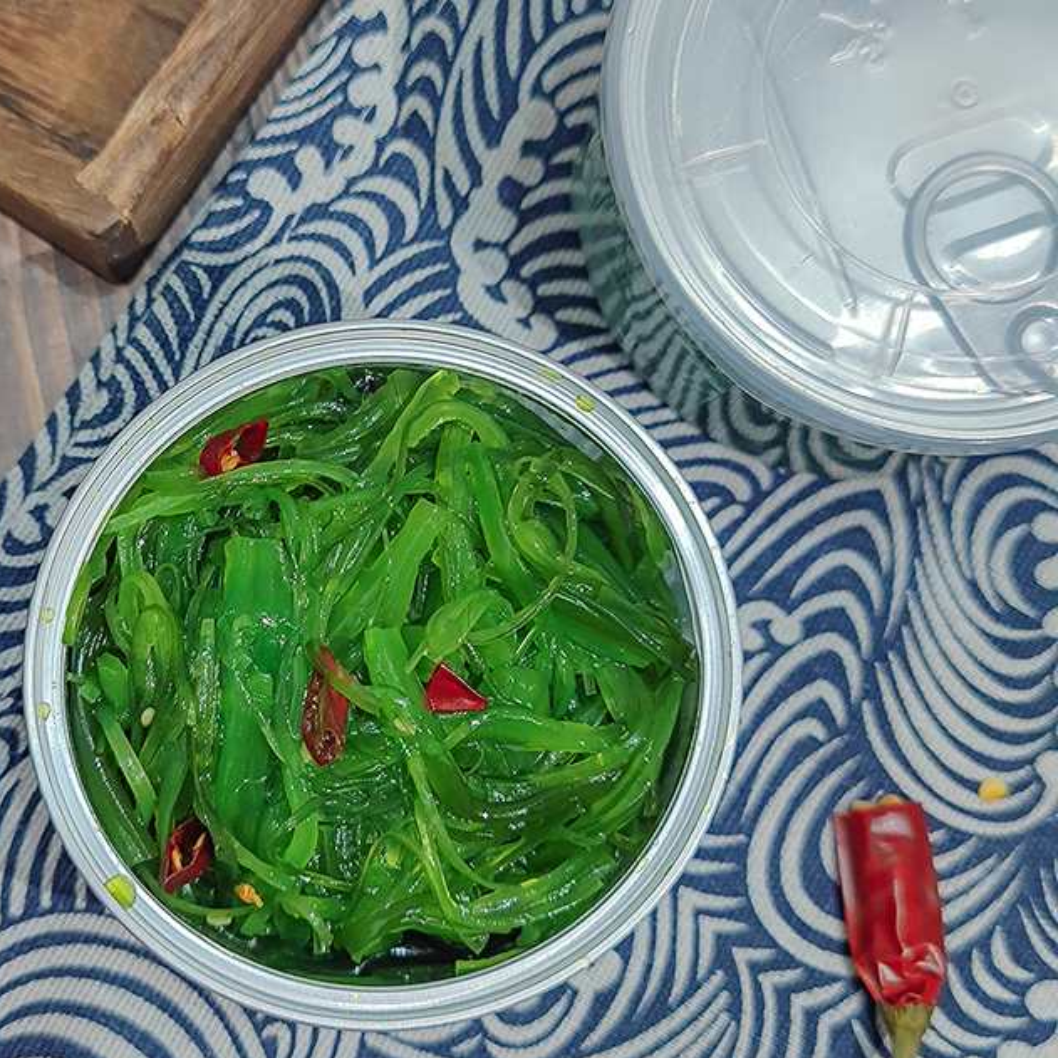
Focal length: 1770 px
So how far away from us is the red chili pepper at column 891, row 958 in this picture in centimetres? Leave out the unit.
=> 23.0
How broad is the clear plastic container at column 577, row 428 in centimetres? Leave out the unit.
=> 8.6
The shredded wakame — how wide is it in reality in centimetres? Leave out the unit.
=> 7.4
What's the distance from my viewpoint to the shredded wakame in centimetres? Leave out the unit.
=> 21.3
What's the z-distance of the clear plastic container at column 577, row 428 from the camera in centimetres? Leave out the unit.
=> 21.7
